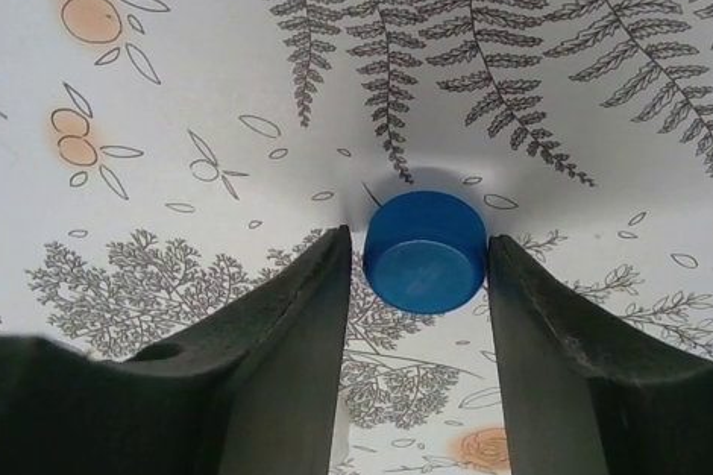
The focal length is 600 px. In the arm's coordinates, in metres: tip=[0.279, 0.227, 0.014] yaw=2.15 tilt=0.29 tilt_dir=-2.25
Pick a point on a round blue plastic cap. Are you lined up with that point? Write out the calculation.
Round blue plastic cap: pixel (427, 237)
Where the gripper would land: (417, 244)
Gap right in the picture ≈ 0.003 m
Gap up in the picture ≈ 0.010 m
Picture right, in the arm's axes = (cos(yaw), sin(yaw)) = (cos(2.15), sin(2.15)) = (-0.547, 0.837)
Picture up, in the arm's axes = (-sin(yaw), cos(yaw)) = (-0.837, -0.547)
Move = gap right × picture right + gap up × picture up = 0.003 × (-0.547, 0.837) + 0.010 × (-0.837, -0.547) = (-0.010, -0.003) m
Goal = tip + move = (0.279, 0.227) + (-0.010, -0.003) = (0.269, 0.224) m
Length of the move = √((-0.010)² + (-0.003)²) = 0.010 m
Lined up (within 0.02 m)? 0.010 < 0.02, so yes
